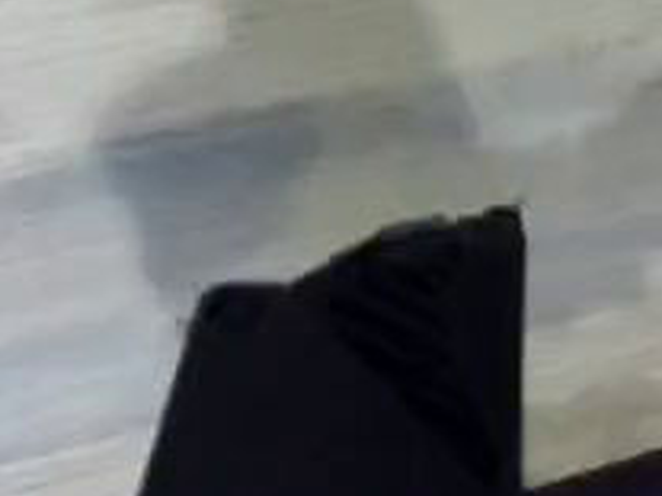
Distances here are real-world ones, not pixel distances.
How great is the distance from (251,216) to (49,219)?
0.194 ft

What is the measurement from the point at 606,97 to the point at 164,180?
14.7 centimetres

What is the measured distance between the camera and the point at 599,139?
1.274 ft

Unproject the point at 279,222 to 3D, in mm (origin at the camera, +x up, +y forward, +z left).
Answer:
(8, 379, 15)

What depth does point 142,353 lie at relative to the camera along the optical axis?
15.05 inches

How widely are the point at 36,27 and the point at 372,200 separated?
11.3 centimetres

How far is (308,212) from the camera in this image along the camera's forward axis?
0.38 meters

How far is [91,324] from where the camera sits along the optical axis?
0.38 m

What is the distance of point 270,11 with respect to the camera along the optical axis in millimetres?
363

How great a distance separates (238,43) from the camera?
14.36 inches

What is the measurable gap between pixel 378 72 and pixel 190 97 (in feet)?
0.19

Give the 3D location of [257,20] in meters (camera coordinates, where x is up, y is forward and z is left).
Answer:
(0.070, 0.364, 0.022)

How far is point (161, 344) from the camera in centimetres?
38.2

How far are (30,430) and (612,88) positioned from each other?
0.21 metres

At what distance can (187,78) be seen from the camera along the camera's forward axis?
365 mm

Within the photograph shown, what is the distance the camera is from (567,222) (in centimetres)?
39.3

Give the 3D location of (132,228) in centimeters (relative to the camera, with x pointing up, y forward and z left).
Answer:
(0.6, 37.3, 5.9)
